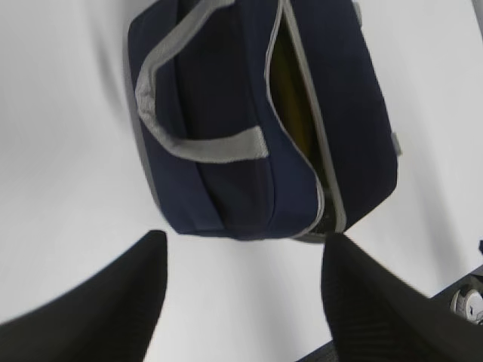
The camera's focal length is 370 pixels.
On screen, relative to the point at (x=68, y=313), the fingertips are higher.
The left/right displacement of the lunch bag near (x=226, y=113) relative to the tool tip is 1.3 cm to the left.
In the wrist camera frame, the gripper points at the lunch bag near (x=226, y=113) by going up.
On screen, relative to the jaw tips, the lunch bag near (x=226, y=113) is higher.
